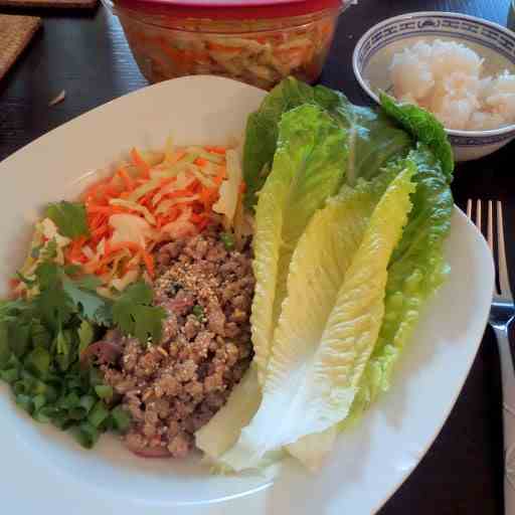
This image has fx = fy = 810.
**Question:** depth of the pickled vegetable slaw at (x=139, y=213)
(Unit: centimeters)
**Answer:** about 39.4 cm

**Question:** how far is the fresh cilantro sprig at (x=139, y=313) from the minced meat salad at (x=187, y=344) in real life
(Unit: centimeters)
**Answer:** about 2.5 cm

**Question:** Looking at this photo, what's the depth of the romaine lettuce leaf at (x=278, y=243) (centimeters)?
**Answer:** about 36.6 cm

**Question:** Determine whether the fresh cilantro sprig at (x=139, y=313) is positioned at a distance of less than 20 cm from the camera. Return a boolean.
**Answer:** false

